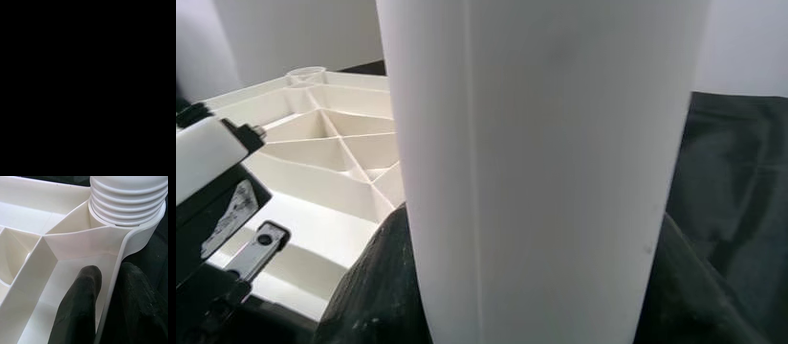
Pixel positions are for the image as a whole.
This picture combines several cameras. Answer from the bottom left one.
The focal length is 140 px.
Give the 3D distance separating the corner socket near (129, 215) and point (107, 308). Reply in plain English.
The estimated distance from point (107, 308) to the corner socket near (129, 215) is 6.0 centimetres.

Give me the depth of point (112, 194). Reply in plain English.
Point (112, 194) appears at a camera distance of 8.0 centimetres.

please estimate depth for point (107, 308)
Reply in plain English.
By my estimate, point (107, 308) is 7.1 centimetres from the camera.

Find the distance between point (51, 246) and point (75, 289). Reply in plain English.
A string stretched from point (51, 246) to point (75, 289) would measure 8.0 centimetres.

